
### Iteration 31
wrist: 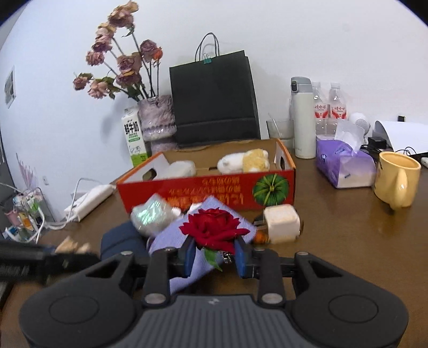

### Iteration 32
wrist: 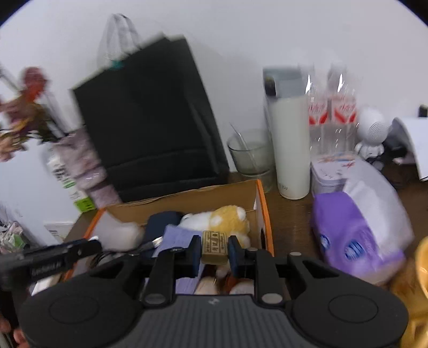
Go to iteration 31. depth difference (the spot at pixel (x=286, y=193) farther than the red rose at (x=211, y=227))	16.1 cm
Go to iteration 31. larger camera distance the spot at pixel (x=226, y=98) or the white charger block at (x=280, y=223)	The spot at pixel (x=226, y=98)
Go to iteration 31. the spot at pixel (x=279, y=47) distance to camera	49.4 cm
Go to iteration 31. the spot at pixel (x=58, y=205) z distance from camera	126.6 cm
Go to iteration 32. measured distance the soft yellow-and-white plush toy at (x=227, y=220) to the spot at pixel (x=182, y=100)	19.3 cm
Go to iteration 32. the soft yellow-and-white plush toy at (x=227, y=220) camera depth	27.8 cm
